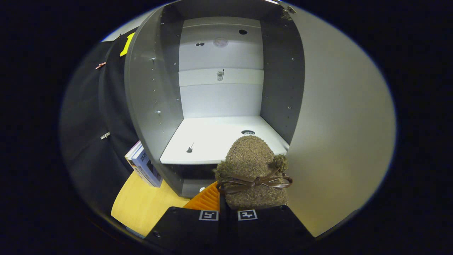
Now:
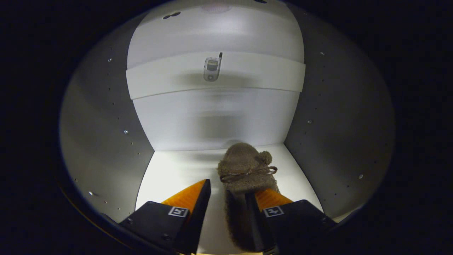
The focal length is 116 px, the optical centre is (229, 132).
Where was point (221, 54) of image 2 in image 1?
[223, 69]
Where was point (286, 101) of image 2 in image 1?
[255, 90]
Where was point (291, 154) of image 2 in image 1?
[264, 119]
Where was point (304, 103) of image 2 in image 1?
[264, 89]
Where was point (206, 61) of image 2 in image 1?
[217, 72]
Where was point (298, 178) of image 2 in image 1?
[267, 127]
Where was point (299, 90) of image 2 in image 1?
[262, 83]
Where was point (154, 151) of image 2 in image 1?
[184, 118]
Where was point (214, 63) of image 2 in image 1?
[221, 73]
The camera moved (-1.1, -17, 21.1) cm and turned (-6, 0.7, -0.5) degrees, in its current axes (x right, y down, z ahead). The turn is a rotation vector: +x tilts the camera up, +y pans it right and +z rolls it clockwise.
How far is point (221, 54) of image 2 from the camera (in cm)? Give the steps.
Same point in image 1: (223, 69)
Lens distortion: too large to triangulate
Depth ≈ 13.7 cm
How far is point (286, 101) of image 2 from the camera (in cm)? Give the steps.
Same point in image 1: (255, 90)
Lens distortion: too large to triangulate
Depth ≈ 20.5 cm
